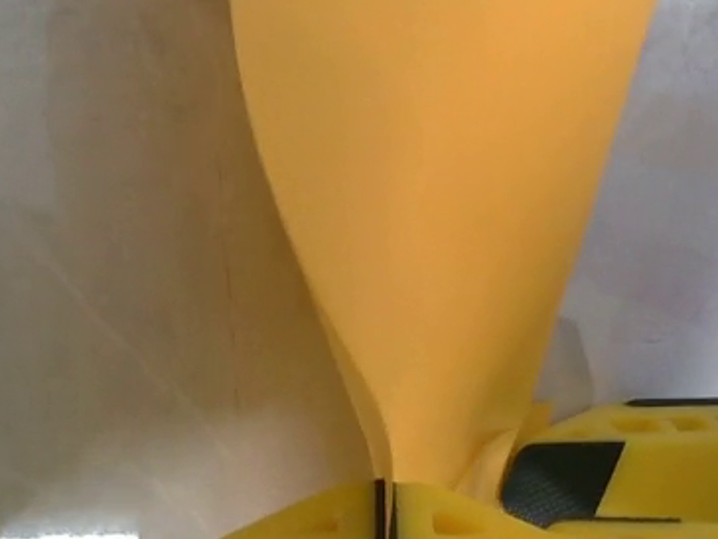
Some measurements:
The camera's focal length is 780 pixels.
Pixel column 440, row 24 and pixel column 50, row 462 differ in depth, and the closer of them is pixel column 50, row 462.
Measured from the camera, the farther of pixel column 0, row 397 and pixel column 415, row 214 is pixel column 415, row 214.
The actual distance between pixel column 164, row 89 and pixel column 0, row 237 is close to 0.024 metres.
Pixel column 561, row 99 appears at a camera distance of 0.137 metres.
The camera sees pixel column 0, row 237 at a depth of 0.080 metres.
